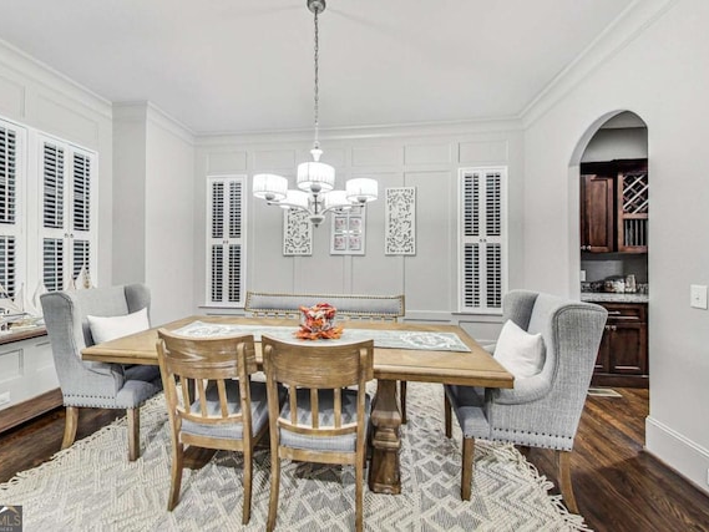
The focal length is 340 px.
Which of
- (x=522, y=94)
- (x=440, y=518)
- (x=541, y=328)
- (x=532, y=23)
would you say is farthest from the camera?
(x=522, y=94)

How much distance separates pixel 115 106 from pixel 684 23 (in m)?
4.77

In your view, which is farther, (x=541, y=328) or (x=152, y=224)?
(x=152, y=224)

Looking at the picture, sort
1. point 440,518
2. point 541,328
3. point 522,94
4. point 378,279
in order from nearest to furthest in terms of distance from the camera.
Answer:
point 440,518
point 541,328
point 522,94
point 378,279

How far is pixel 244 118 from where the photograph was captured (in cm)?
399

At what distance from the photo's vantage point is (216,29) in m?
2.42

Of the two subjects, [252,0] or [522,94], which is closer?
[252,0]

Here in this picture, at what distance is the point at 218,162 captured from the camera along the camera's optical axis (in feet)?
14.7

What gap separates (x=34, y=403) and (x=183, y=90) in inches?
121

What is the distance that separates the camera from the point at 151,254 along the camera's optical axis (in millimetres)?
3730

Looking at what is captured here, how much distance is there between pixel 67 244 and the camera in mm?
3163

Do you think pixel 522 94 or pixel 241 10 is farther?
pixel 522 94

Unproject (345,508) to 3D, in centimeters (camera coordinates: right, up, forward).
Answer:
(-5, -121, 169)

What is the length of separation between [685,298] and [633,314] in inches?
65.9

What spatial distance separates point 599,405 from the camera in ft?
10.00

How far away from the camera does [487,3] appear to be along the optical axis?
2.22 m

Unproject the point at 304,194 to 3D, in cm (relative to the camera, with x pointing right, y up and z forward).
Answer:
(-39, 55, 259)

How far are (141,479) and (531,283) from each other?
153 inches

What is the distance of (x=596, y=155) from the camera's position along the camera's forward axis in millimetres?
3966

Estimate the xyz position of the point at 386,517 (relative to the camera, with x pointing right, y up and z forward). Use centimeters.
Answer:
(15, -122, 165)

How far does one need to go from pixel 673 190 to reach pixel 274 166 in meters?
3.84

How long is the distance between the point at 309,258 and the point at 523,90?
2946 mm

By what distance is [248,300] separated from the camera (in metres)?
3.36
